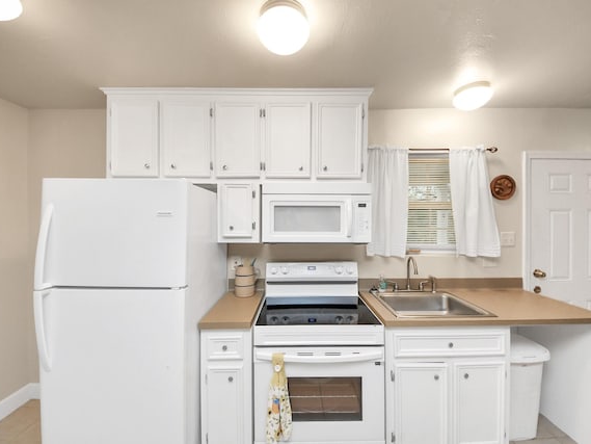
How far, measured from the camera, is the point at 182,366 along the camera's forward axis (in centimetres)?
148

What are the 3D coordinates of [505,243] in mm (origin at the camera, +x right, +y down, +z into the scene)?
(1826, 190, 2433)

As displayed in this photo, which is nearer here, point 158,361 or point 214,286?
point 158,361

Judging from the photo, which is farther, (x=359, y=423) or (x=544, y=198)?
(x=544, y=198)

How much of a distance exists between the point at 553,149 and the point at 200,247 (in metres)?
3.01

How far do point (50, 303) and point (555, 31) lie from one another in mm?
2956

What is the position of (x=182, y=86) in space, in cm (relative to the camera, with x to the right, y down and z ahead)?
(-81, -97, 206)

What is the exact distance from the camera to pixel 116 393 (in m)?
1.48

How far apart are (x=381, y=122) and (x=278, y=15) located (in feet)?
4.92

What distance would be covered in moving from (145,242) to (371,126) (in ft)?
6.46

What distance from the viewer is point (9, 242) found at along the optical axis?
7.67 feet

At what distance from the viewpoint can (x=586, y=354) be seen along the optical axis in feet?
5.78

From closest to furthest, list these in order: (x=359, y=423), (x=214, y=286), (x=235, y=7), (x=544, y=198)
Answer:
(x=235, y=7) < (x=359, y=423) < (x=214, y=286) < (x=544, y=198)

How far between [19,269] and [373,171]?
10.0 ft

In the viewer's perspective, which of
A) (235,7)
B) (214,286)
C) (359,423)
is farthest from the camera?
(214,286)

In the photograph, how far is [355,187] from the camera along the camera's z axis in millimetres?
1975

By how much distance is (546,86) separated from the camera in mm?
2046

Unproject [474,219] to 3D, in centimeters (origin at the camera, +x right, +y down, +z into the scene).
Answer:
(149, -2, 234)

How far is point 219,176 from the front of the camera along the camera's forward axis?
2.07 meters

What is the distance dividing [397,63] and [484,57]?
51cm

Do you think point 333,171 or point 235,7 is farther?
point 333,171

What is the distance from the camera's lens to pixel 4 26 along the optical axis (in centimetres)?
144

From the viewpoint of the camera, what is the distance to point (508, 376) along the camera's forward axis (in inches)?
65.9
